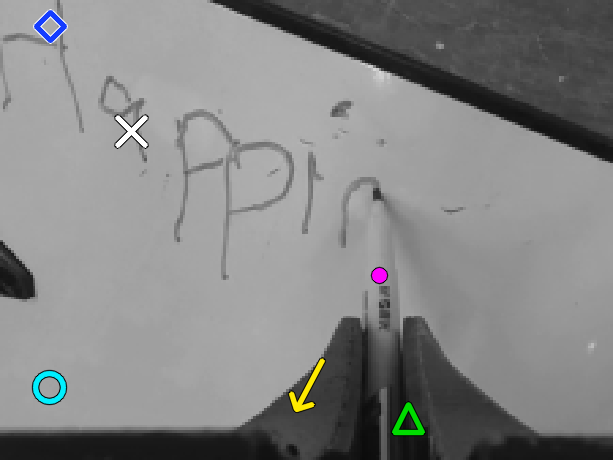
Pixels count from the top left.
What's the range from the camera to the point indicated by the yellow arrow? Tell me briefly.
0.087 metres from the camera.

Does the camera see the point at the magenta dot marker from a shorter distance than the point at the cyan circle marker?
yep

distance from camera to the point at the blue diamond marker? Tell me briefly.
It's 0.221 metres away.

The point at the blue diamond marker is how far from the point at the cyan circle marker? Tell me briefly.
I'd say 0.179 metres.

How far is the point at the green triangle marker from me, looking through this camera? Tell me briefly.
Estimated at 0.106 metres.

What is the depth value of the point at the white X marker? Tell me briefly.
0.222 metres.

